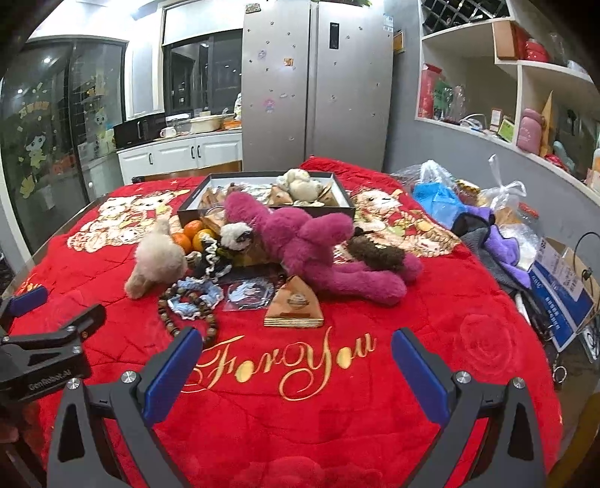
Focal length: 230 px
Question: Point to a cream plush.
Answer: [158, 259]

